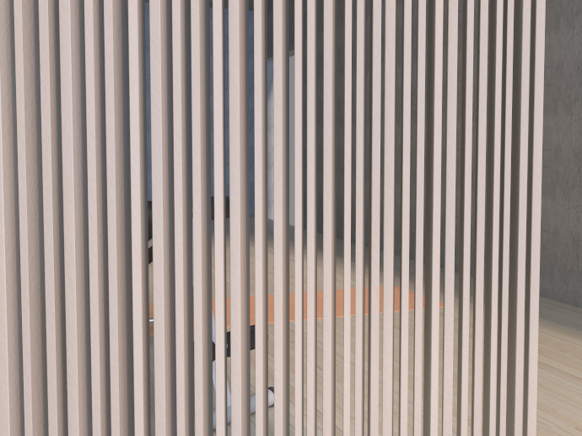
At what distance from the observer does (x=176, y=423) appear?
3.69ft

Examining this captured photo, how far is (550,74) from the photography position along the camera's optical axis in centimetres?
442

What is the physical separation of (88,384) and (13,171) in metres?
0.32

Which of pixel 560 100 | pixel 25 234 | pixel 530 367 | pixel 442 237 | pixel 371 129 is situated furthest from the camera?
pixel 442 237

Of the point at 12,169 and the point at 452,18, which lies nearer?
the point at 12,169

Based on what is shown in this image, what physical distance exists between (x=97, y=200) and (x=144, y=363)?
0.81 feet

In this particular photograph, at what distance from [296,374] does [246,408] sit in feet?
0.31

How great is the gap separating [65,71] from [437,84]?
22.8 inches

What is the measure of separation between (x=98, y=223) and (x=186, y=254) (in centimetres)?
14

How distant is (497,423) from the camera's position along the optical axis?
137 centimetres

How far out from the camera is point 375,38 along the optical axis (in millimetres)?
1176

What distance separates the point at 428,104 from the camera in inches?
49.7

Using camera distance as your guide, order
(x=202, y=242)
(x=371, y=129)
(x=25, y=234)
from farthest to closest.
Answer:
1. (x=371, y=129)
2. (x=202, y=242)
3. (x=25, y=234)

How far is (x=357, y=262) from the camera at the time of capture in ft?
3.94

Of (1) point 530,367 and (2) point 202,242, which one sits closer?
(2) point 202,242

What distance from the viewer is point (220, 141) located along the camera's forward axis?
3.62ft

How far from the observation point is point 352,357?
3315 millimetres

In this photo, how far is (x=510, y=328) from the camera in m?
1.36

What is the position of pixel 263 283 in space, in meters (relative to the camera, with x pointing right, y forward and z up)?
(-0.04, 1.16, -0.10)

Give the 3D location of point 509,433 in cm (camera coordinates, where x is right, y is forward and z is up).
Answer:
(40, 137, -40)

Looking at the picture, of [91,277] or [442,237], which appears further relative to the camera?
[442,237]

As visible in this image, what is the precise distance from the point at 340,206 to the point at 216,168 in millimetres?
6440

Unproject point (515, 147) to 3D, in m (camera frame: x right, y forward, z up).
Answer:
(0.40, 1.32, 0.13)
